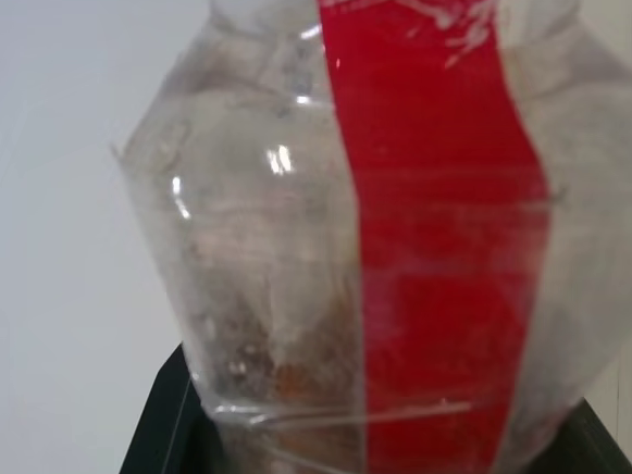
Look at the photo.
- What's the distance to the spot at pixel 172,407 from the camera position?
- The depth is 6.3 cm.
- Not the pixel distance, the real one: how far is the spot at pixel 188,444 from the spot at pixel 172,407?
- 0.6 cm or so.
- In three-dimensional space, how far apart are the spot at pixel 196,422 and the spot at pixel 584,416?
- About 6.1 cm, straight-line.
- Need depth of the spot at pixel 188,444 from the camera.
- The camera is 6.0 cm from the spot at pixel 188,444.
- how far away is the spot at pixel 584,416 from the camera in this shot
- Estimated at 6.7 cm.
- please estimate depth for the spot at pixel 196,422
- 6.4 cm.
